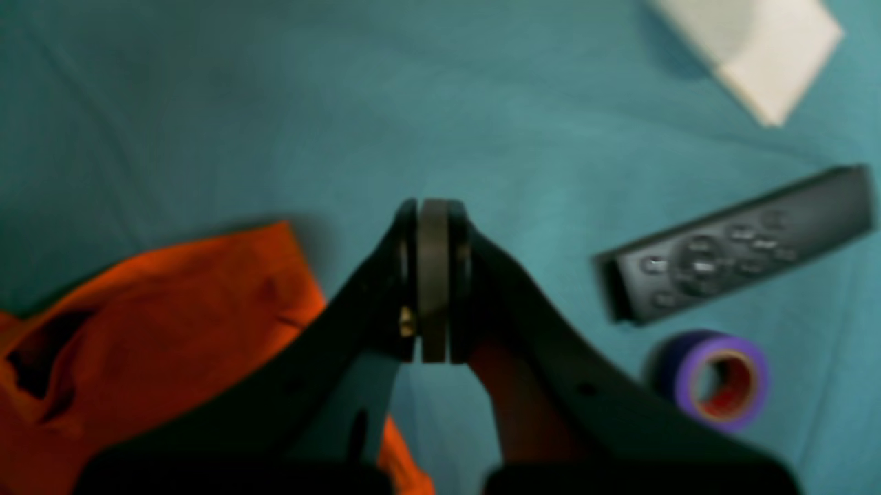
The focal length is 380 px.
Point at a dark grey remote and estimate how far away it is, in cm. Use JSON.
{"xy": [736, 248], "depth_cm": 18.6}
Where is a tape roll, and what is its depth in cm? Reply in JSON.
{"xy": [719, 379], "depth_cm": 20.3}
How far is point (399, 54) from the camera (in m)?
0.169
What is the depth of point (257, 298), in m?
0.165
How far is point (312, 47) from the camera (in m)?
0.164
